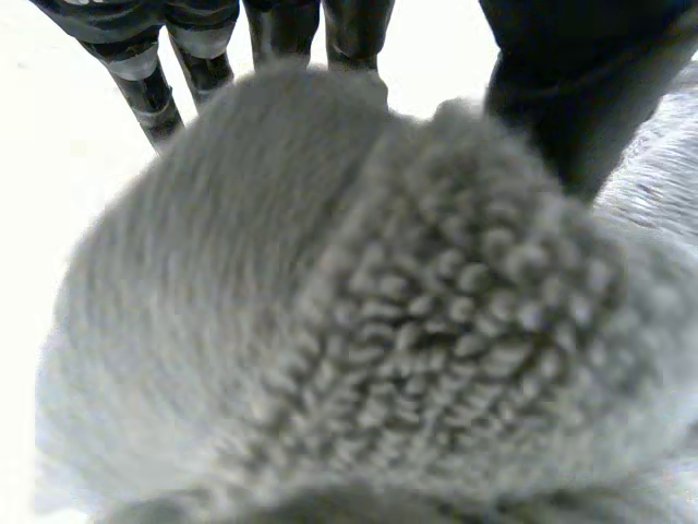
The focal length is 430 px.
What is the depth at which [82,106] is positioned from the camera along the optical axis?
49.8 centimetres

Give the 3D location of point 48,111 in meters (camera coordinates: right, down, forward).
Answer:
(-0.340, -0.173, 0.478)

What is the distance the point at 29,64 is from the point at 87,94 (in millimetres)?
57

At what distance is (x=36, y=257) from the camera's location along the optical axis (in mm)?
488

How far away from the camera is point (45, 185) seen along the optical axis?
19.09 inches

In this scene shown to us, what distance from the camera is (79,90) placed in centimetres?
49.3

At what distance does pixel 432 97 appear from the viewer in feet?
2.359

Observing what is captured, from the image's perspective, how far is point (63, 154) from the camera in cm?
49.2

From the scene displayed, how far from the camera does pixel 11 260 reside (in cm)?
47.4

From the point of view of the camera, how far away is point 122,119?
528 millimetres

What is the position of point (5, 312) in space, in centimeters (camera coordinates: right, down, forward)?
(-33.9, 4.6, 41.8)

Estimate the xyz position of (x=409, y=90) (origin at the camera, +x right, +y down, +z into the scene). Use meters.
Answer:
(0.106, -0.313, 0.761)

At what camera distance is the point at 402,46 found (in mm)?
817
